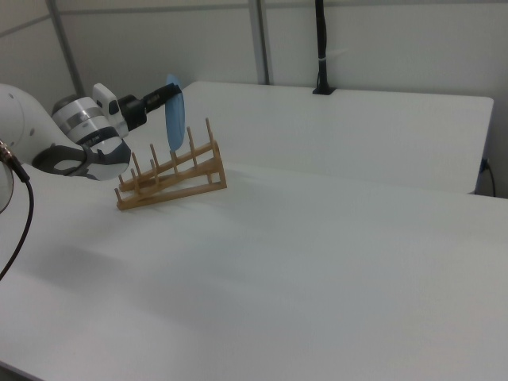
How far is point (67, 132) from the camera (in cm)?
95.3
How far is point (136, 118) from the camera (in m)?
1.108
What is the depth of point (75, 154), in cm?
84.1
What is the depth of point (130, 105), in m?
1.100
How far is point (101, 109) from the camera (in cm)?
105.7
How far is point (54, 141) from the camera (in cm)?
79.4
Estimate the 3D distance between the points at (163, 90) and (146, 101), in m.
0.047
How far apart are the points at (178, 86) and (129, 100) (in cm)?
13.6
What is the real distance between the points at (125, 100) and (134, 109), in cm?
3.0
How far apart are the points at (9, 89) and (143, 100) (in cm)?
40.5
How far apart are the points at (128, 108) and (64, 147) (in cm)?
30.5
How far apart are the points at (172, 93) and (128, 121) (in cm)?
13.9
